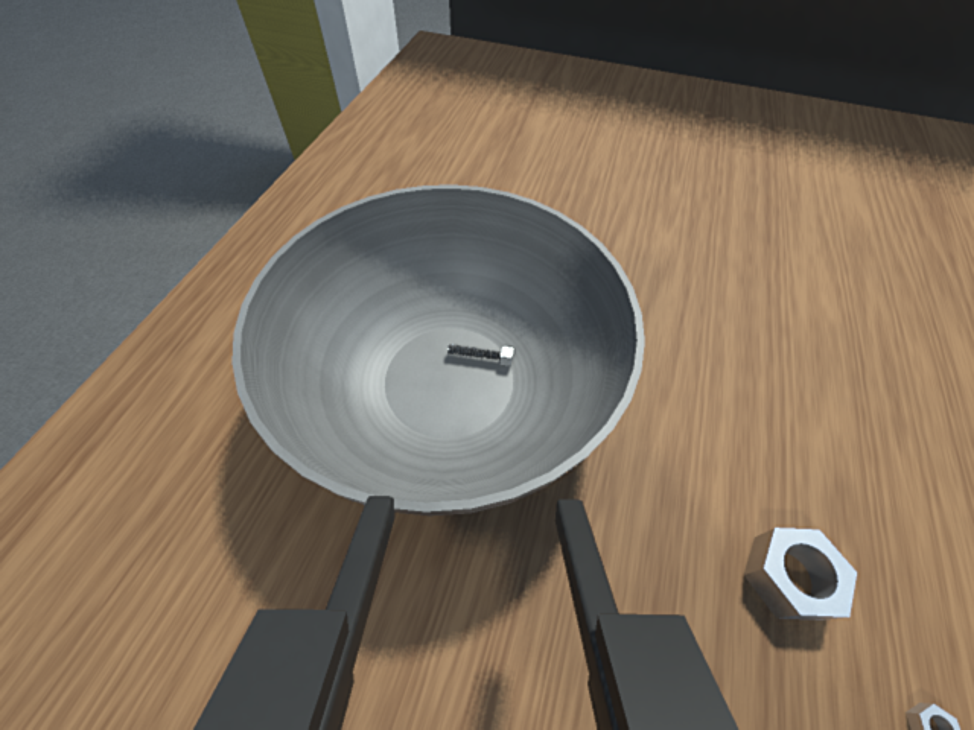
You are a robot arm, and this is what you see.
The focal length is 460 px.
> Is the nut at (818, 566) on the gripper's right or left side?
The answer is right.
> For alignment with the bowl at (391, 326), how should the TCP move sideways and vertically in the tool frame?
The move is 0.05 meters left and 0.02 meters up.
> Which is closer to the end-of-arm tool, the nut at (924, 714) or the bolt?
Nearer: the bolt
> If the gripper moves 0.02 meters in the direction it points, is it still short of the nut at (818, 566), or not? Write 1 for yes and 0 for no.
1
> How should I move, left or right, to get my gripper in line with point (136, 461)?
The answer is left.
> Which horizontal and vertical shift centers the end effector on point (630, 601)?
Move 0.06 meters right and 0.07 meters down to align with point (630, 601).
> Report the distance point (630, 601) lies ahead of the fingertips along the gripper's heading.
0.03 meters ahead.
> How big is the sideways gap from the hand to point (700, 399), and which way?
0.12 meters right.
